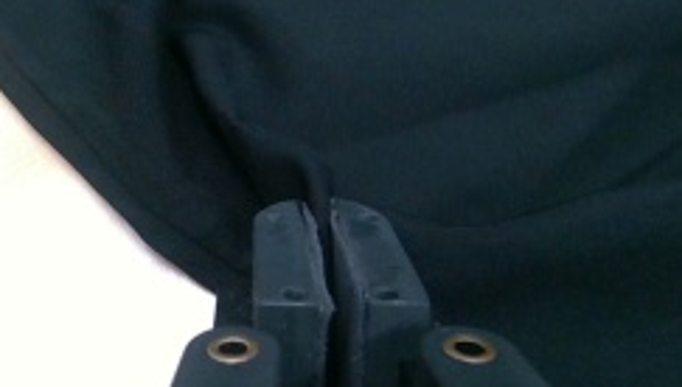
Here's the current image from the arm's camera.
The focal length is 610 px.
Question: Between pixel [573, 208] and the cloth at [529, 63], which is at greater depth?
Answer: The cloth at [529, 63] is deeper.

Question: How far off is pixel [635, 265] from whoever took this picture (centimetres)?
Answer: 11.0 cm, roughly.

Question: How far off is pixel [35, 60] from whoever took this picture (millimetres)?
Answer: Estimated at 114 mm.

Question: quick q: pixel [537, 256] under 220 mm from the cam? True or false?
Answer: True

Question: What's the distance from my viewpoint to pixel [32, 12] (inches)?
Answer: It's roughly 4.8 in from the lens.

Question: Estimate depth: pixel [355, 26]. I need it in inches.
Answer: 5.2 in from the camera.

